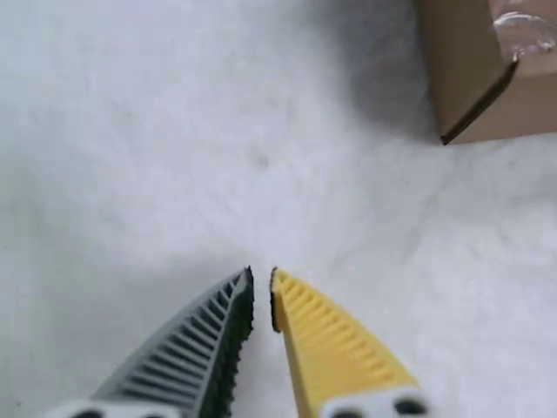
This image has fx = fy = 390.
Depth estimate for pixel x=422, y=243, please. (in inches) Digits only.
5.6

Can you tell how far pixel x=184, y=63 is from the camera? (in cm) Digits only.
16.5

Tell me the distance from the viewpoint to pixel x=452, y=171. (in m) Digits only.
0.146

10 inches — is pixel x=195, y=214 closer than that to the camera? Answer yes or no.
yes

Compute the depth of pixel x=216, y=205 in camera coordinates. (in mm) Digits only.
155

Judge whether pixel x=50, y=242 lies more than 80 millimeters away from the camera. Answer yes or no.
yes

